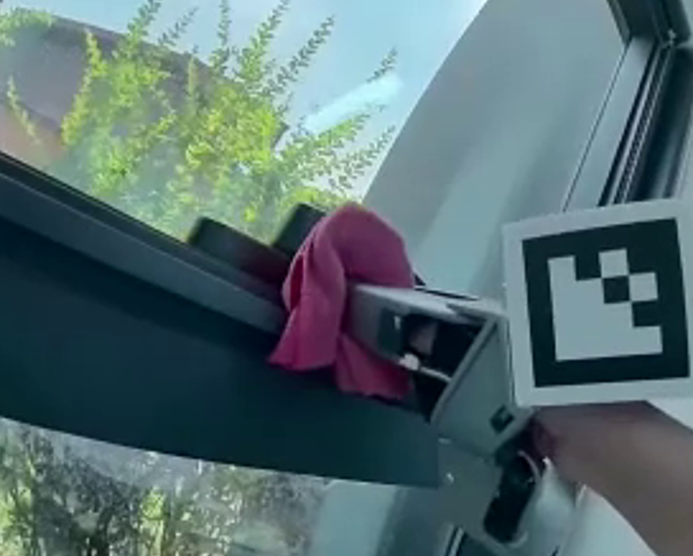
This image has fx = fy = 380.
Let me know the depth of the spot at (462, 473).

About 15.3 centimeters.

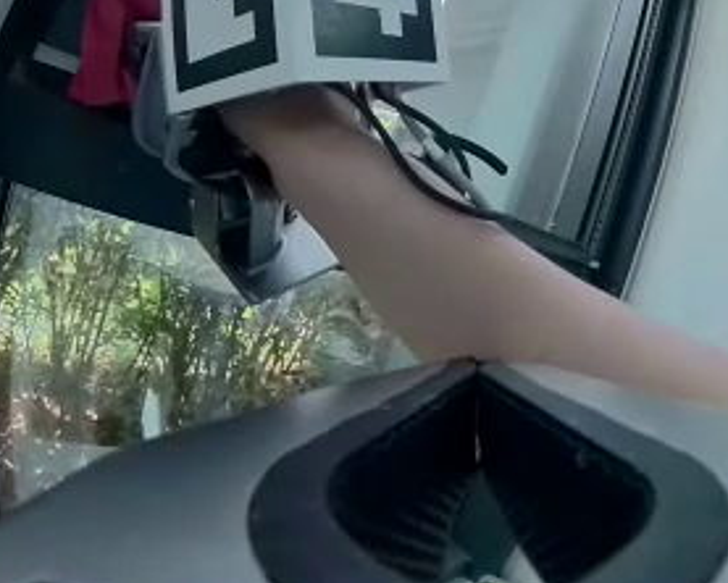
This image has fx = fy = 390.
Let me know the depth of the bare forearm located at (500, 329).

About 12.6 centimeters.

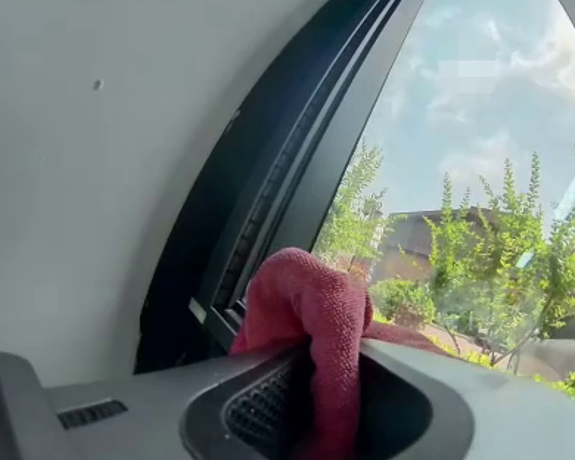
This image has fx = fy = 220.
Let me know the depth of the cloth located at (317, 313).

About 8.6 centimeters.

